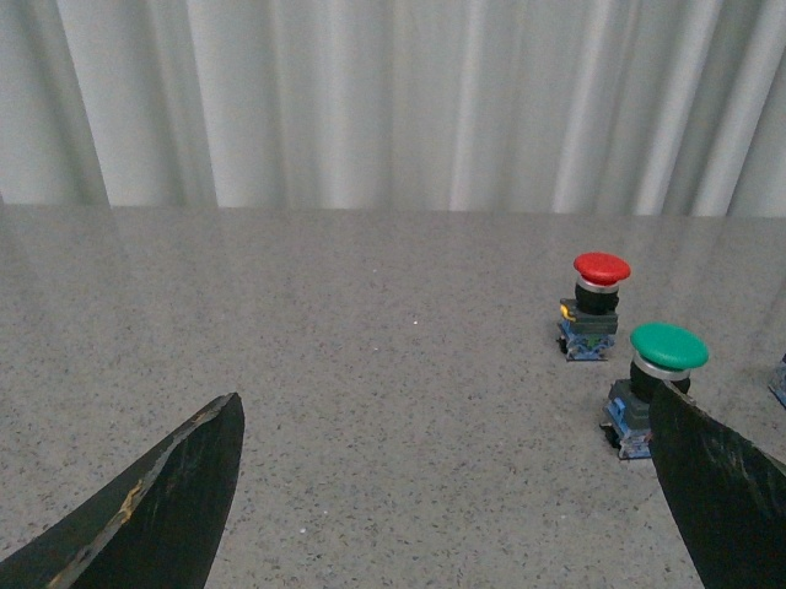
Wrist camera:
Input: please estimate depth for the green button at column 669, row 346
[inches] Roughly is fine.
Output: About 10in from the camera.
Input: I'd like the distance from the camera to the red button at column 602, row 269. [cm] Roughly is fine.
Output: The red button at column 602, row 269 sits about 34cm away.
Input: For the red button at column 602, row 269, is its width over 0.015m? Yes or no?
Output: Yes.
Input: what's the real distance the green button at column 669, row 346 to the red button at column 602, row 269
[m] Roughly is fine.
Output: Approximately 0.09m.
